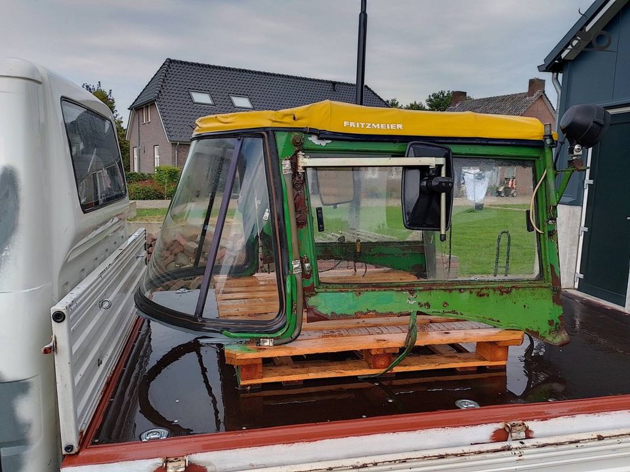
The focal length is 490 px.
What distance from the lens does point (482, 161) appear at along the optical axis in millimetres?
2670

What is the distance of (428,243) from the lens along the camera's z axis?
3.28 meters

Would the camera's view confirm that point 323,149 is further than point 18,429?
Yes

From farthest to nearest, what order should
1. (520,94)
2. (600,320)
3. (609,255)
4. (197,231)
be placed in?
(520,94)
(609,255)
(600,320)
(197,231)

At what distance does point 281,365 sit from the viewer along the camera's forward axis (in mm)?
2791

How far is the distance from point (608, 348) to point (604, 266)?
105 inches

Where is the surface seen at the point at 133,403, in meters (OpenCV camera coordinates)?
(-0.91, 0.84, 2.45)

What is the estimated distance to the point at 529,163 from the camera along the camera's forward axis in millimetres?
2715

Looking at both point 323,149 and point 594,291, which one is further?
point 594,291

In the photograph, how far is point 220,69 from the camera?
78.3ft

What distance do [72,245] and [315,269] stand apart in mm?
1160

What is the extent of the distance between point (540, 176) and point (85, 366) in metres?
2.48

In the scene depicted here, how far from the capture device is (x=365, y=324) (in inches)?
115

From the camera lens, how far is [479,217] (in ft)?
8.84

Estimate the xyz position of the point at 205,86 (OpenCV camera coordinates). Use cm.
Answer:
(-510, -699, 2284)

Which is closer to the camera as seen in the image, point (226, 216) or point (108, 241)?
point (226, 216)

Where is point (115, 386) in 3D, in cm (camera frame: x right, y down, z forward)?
(-107, 81, 263)

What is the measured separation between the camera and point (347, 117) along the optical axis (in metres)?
2.49

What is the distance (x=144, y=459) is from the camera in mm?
1847

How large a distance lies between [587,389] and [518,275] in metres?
0.72

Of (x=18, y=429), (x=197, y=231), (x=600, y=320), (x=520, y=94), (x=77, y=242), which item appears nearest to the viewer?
(x=18, y=429)

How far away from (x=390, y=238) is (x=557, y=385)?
125 centimetres

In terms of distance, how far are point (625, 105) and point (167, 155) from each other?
2008 cm
